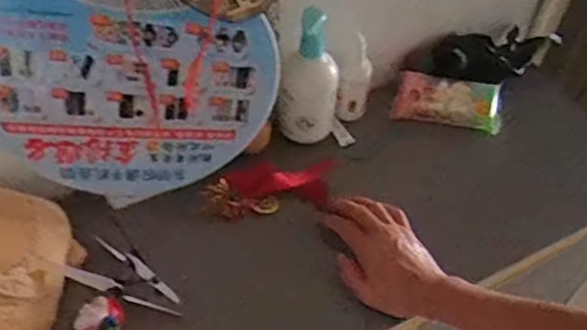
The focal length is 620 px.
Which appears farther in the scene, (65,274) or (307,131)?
(307,131)

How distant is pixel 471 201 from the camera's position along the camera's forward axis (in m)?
0.902

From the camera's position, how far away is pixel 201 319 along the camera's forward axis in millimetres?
775

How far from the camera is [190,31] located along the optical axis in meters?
0.560

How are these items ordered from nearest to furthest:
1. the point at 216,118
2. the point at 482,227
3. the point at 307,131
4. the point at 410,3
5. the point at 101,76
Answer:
1. the point at 101,76
2. the point at 216,118
3. the point at 307,131
4. the point at 482,227
5. the point at 410,3

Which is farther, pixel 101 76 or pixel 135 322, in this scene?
pixel 135 322

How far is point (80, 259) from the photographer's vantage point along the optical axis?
626 mm

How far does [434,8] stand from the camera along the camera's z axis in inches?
54.50

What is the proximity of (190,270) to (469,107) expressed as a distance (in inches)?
15.98

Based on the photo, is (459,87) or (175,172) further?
(459,87)

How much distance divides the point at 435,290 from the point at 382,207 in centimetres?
12.1

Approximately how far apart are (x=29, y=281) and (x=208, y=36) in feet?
0.912

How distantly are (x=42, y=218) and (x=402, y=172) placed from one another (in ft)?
1.675

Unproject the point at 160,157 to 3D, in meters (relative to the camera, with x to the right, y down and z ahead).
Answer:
(-0.135, -0.008, 0.642)

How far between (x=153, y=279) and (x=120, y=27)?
9.12 inches

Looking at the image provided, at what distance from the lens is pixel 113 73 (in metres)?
0.570

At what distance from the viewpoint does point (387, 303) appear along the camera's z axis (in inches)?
23.92

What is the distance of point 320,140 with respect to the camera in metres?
0.765

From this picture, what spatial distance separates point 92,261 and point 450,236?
1.811ft

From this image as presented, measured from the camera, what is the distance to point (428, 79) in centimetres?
81.1

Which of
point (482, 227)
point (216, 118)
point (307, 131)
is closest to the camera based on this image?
point (216, 118)

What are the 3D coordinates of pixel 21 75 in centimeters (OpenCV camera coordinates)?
(-23.5, -7.7, 55.4)

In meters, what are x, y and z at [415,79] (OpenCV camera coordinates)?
(0.157, -0.110, 0.809)
